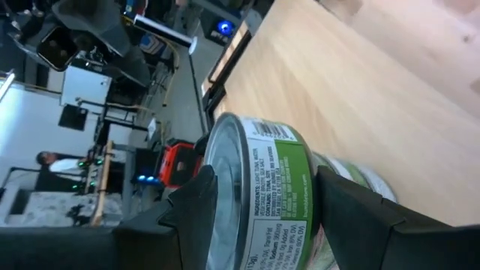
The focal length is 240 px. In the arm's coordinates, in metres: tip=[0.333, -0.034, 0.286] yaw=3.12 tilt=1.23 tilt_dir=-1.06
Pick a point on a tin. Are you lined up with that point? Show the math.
Tin: pixel (255, 196)
Spot straight below the gripper: (264, 179)
Error right in the image ≈ 0.010 m, after correcting for the viewing angle (in raw pixels, the point is left of the landing spot)
Error up in the image ≈ -0.014 m
Image right, in the arm's axes = (cos(yaw), sin(yaw)) = (cos(3.12), sin(3.12)) = (-1.000, 0.022)
Image up, in the arm's axes = (-sin(yaw), cos(yaw)) = (-0.022, -1.000)
Move = error right × image right + error up × image up = 0.010 × (-1.000, 0.022) + (-0.014) × (-0.022, -1.000) = (-0.010, 0.014) m
Target = tip + move = (0.333, -0.034) + (-0.010, 0.014) = (0.323, -0.020) m
Distance to move = √((-0.010)² + 0.014²) = 0.017 m
Lined up (within 0.02 m)? 0.017 < 0.02, so yes
